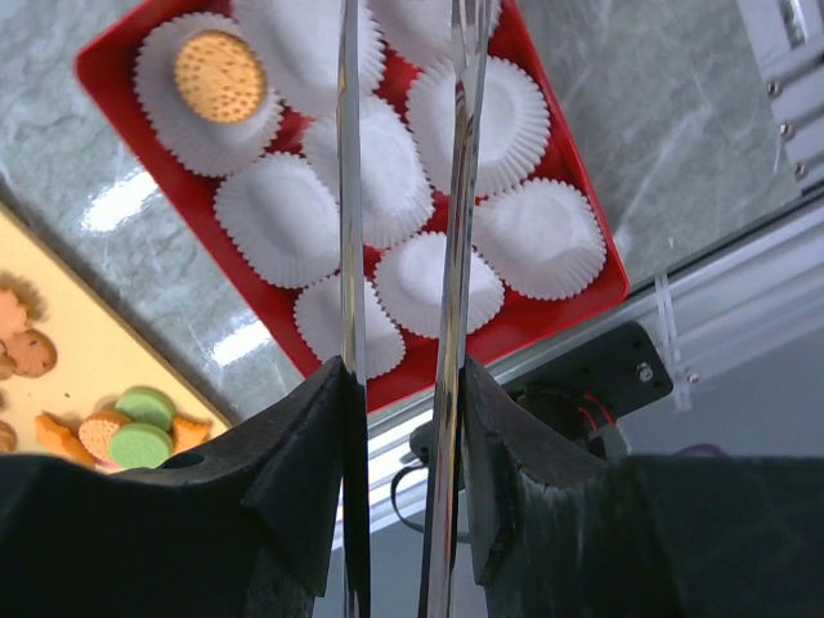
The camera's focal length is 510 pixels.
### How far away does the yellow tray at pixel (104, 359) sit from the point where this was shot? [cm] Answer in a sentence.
The yellow tray at pixel (104, 359) has a depth from the camera of 38.2 centimetres.

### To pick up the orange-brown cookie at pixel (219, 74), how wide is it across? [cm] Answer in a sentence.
In reality, the orange-brown cookie at pixel (219, 74) is 4.9 centimetres wide.

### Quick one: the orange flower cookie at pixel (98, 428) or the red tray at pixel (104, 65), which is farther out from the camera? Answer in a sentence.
Of the red tray at pixel (104, 65) and the orange flower cookie at pixel (98, 428), the one with the larger depth is the orange flower cookie.

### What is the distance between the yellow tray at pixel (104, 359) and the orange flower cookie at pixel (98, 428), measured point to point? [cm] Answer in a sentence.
The segment joining the yellow tray at pixel (104, 359) and the orange flower cookie at pixel (98, 428) has a length of 5.4 centimetres.

